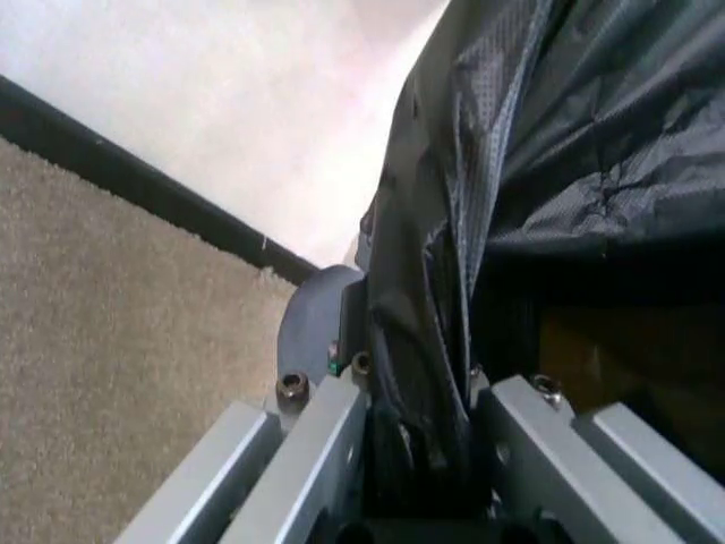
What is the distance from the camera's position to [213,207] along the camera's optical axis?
1.592 feet

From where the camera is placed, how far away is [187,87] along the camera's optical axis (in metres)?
0.354

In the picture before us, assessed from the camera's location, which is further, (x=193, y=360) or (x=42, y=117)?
(x=193, y=360)

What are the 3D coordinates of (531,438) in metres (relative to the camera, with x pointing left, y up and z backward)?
(-0.034, -0.024, -0.072)

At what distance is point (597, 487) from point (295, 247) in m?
0.552

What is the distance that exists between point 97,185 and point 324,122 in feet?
0.851

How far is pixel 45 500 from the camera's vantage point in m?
0.295

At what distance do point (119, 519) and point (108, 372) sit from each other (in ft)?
0.343

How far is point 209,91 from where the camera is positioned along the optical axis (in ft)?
1.187

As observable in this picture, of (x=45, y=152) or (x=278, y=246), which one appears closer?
(x=45, y=152)

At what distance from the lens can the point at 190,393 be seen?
17.10 inches

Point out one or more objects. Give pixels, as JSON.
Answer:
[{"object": "bag", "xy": [565, 136]}]

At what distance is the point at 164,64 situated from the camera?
13.07 inches

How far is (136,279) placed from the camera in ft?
1.372

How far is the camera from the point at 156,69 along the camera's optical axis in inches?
13.14

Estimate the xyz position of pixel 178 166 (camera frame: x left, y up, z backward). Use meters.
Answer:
(0.209, 0.094, -0.422)

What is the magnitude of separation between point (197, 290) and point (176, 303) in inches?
1.49

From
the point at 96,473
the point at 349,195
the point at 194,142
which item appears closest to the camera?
the point at 96,473
